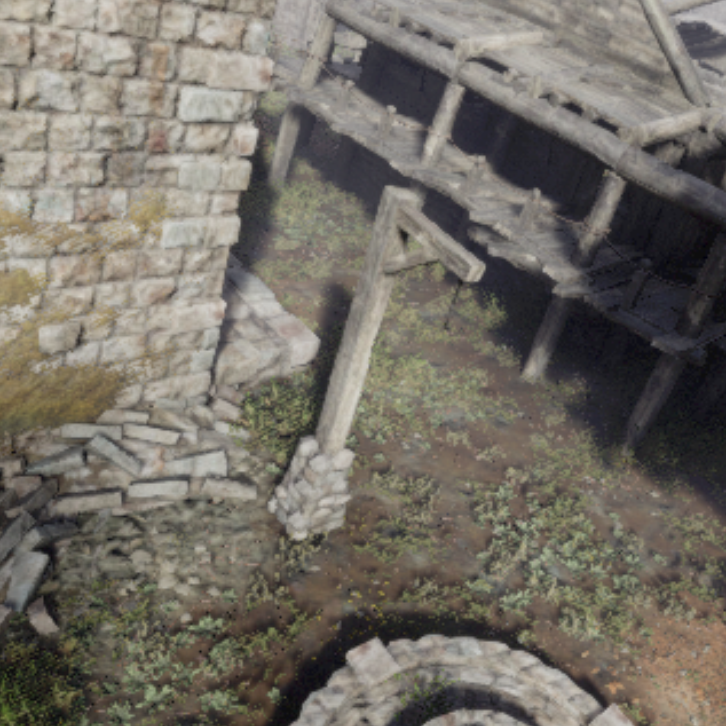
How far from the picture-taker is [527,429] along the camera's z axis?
1302cm

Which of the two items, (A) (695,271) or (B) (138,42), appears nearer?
(B) (138,42)

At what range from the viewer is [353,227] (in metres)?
18.7

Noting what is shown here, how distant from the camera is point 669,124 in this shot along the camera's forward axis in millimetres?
12346

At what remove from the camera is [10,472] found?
9920 mm

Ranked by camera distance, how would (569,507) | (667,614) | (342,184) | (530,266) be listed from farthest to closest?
(342,184), (530,266), (569,507), (667,614)

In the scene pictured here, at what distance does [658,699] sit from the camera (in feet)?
28.8

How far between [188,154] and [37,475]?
4295mm

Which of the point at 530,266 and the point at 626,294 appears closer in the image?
the point at 626,294

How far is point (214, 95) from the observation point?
8551 millimetres

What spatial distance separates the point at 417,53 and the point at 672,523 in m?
10.6

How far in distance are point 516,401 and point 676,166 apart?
18.7 feet

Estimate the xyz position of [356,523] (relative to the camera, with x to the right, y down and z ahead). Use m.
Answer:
(-0.01, 2.17, 10.46)

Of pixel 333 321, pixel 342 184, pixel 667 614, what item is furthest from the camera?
pixel 342 184

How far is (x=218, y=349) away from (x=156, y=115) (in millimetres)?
4472

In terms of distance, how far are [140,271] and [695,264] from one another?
36.3 ft

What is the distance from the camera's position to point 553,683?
8.25m

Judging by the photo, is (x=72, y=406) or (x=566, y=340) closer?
(x=72, y=406)

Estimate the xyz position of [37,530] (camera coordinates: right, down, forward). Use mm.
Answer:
(-3494, 1806, 9066)

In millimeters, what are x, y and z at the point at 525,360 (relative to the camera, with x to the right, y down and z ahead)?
(3312, -76, 14374)

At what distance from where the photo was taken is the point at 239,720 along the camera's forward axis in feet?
26.2

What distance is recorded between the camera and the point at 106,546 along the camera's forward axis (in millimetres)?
9474

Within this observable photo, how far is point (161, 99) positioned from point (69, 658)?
5917 mm
